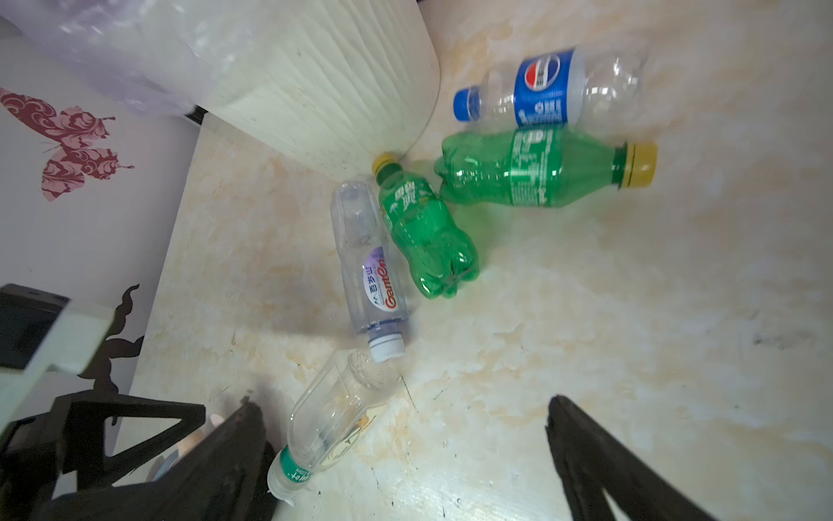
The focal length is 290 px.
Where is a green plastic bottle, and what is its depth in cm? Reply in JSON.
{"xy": [437, 248], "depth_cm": 24.5}
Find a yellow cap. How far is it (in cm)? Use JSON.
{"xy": [640, 165], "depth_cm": 20.0}
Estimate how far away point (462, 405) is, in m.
0.26
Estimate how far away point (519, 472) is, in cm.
22.6
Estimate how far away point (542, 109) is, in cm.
24.1
